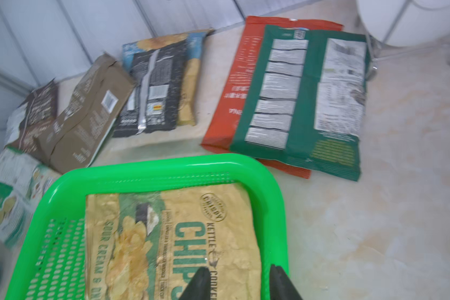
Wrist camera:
fingertip-to-tan kettle chips bag at pixel column 155, row 235 distance - 24.3 centimeters
the red bag at pixel column 217, row 139 left or right of hand - left
forward TCP travel left to the red bag at pixel column 217, row 139 - 24.2 centimeters
